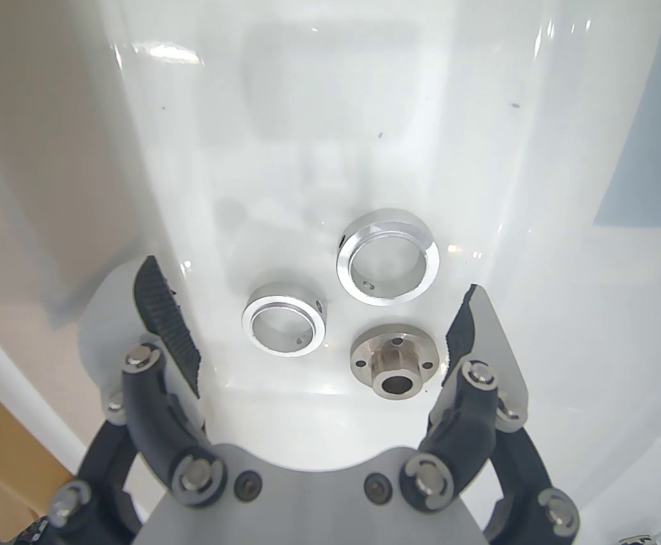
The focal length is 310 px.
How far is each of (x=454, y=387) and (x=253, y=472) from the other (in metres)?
0.06

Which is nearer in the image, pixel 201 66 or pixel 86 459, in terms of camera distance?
pixel 86 459

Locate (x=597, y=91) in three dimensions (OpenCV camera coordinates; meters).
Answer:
(0.107, -0.073, 0.119)

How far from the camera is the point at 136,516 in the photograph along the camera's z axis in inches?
2.58

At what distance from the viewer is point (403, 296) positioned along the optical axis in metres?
0.16

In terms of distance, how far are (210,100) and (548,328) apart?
224mm

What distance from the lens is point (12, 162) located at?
8.2cm

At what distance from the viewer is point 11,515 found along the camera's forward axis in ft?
0.98

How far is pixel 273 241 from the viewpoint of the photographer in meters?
0.16

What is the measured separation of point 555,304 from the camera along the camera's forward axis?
18.0cm

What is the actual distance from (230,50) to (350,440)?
0.932 feet

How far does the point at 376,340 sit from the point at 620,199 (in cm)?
14.1

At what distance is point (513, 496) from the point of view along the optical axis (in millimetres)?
70

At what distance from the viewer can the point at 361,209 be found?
0.15 meters

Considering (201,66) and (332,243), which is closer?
(201,66)

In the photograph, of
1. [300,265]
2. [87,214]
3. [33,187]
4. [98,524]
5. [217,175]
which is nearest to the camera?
[98,524]

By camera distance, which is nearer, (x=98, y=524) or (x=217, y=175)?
(x=98, y=524)

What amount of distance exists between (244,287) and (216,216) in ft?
0.15

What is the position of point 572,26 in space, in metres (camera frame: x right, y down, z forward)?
(0.090, -0.091, 0.108)

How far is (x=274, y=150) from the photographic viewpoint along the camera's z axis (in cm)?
13.5

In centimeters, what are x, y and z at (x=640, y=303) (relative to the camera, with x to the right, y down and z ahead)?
(19.0, 1.9, 18.5)

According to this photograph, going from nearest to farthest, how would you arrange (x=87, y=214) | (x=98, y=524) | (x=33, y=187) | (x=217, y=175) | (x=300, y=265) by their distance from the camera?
(x=98, y=524), (x=33, y=187), (x=87, y=214), (x=217, y=175), (x=300, y=265)

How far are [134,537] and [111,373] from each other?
38 mm
